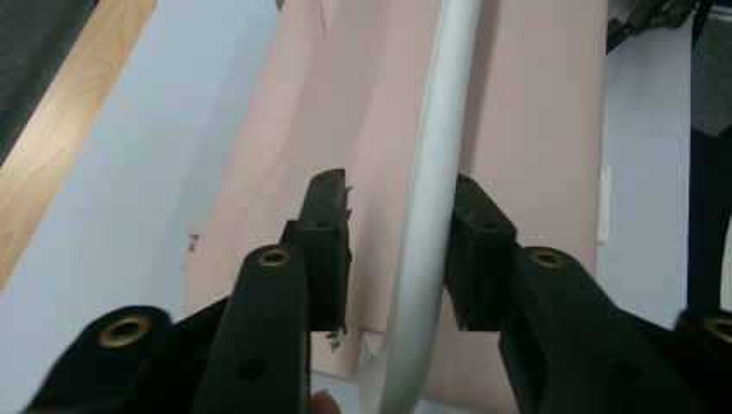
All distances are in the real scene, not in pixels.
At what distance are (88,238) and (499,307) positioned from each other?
1.093 ft

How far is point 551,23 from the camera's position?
0.559 ft

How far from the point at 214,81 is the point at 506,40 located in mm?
267

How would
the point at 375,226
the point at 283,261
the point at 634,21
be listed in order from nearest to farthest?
the point at 283,261 → the point at 375,226 → the point at 634,21

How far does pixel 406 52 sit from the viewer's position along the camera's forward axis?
6.67 inches

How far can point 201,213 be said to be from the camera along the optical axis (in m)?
0.304

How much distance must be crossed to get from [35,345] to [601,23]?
0.414 m

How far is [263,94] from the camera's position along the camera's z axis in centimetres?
18.1

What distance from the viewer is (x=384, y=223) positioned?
14.4 centimetres

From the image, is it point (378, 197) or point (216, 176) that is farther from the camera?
point (216, 176)

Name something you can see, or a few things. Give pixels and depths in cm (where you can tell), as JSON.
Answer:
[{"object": "handle", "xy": [437, 199]}, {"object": "box", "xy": [534, 137], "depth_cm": 15.4}, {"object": "pale blue table cover", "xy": [130, 181], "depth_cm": 31.3}]

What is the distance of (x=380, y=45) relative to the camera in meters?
0.172

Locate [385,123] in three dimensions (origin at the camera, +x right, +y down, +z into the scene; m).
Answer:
(0.008, -0.036, 0.159)

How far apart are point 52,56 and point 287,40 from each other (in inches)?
52.40

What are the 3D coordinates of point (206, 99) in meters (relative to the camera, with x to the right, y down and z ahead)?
(-0.143, -0.097, 0.334)

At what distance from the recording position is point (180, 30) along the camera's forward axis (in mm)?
357

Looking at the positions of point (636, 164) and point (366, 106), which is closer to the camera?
point (366, 106)

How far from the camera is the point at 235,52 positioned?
34.7cm
